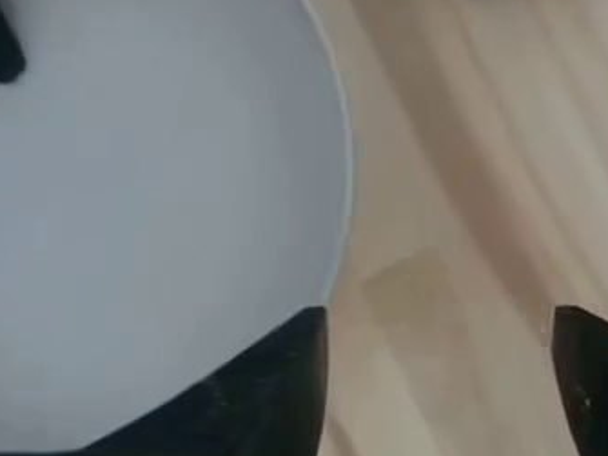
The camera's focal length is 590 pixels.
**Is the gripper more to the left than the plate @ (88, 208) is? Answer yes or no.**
no

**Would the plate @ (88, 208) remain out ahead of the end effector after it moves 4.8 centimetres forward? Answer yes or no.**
yes

